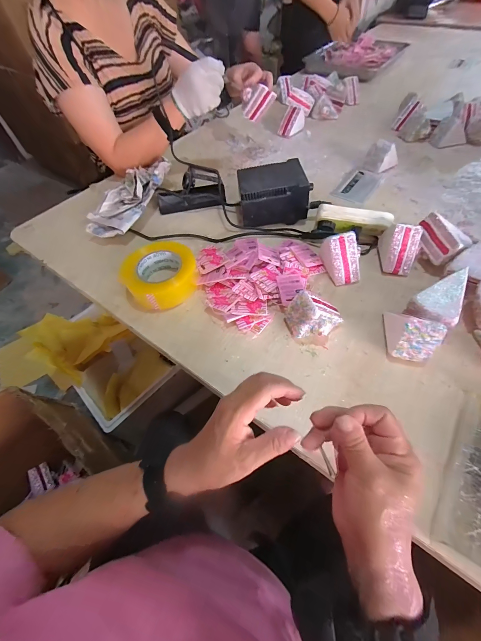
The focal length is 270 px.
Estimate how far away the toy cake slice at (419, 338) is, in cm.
39.4
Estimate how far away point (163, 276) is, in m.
0.461
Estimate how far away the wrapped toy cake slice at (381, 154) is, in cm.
69.5
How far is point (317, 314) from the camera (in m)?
0.384
